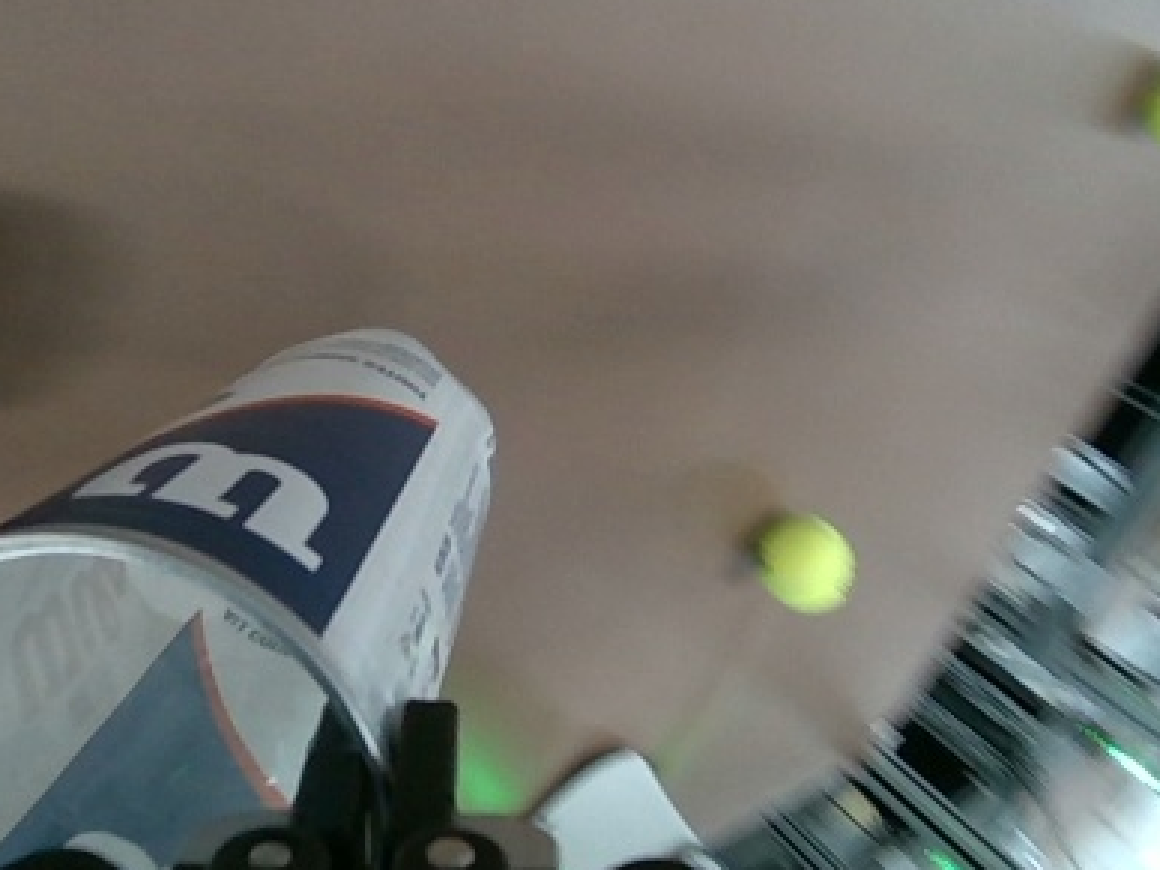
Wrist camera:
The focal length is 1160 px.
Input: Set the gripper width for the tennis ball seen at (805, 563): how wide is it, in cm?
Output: 7.6 cm
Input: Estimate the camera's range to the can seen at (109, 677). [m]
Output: 0.207 m
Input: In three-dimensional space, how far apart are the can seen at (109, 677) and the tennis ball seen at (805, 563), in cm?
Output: 71.1 cm
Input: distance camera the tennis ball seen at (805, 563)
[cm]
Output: 84.0 cm
